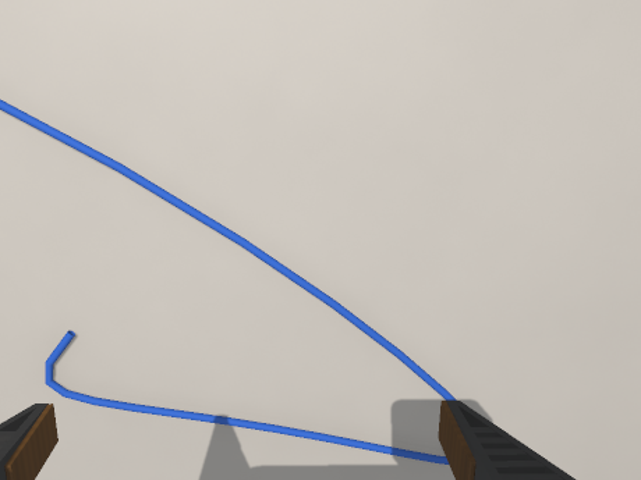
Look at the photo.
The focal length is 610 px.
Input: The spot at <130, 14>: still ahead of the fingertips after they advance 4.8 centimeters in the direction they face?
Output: Yes
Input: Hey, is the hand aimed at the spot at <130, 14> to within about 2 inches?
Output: No
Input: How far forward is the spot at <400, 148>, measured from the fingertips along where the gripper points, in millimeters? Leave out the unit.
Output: 118
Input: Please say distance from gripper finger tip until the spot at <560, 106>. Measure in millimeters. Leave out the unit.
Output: 175
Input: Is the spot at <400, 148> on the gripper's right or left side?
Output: right
